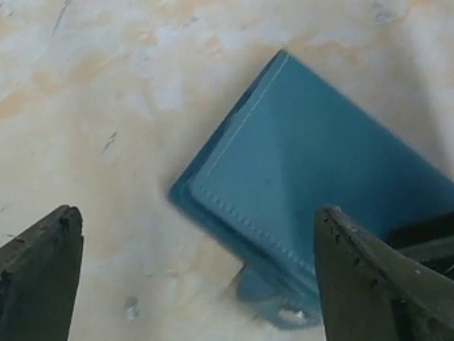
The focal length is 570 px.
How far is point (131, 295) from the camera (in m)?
0.215
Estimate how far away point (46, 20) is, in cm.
23.3
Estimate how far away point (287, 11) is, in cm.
25.5
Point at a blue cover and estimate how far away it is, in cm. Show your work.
Position in the image: (296, 155)
Endpoints: (239, 298), (376, 123)
Size in pixels = √((376 - 239)² + (298 - 123)²) = 222 px
Physical size ≈ 8.9 cm
Distance = focal length × physical size / size in pixels = 570 × 8.9 / 222 = 22.9 cm
